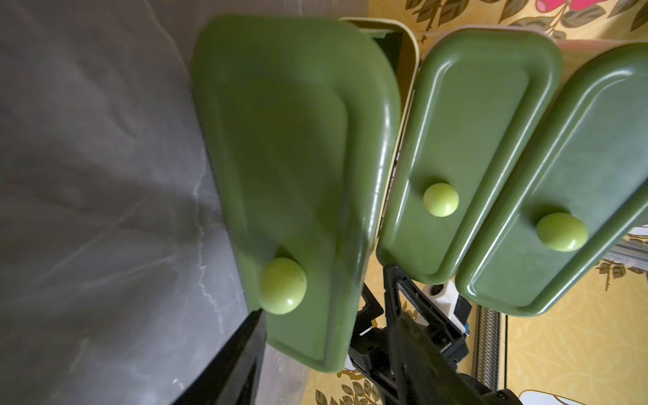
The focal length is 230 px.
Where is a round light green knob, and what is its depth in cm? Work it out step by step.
Location: (281, 285)
Opposite edges: (259, 285), (306, 285)
Span in the image = 306 - 259 = 47 px
Actual span ≈ 2.1 cm
Distance from the camera = focal length * actual span / span in the image = 230 * 2.1 / 47 = 10.3 cm
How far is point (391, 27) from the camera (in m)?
0.140
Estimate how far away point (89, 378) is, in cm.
7.0
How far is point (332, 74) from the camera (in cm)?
5.8
